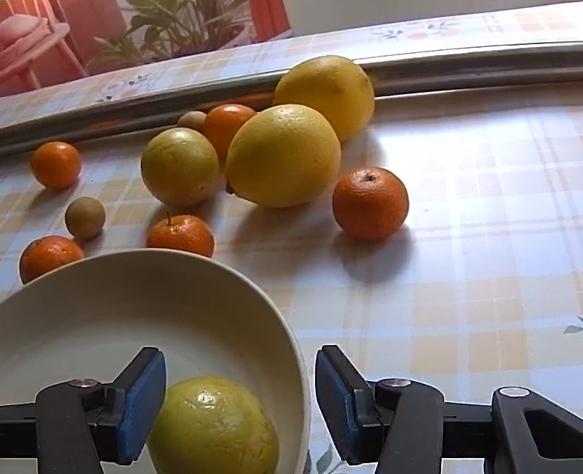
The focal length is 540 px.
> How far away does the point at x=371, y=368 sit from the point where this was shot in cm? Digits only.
21.8
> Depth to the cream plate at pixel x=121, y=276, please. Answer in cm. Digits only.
26.2
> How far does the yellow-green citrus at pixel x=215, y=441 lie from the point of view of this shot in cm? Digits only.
15.7
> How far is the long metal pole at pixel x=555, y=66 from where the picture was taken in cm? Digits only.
31.9
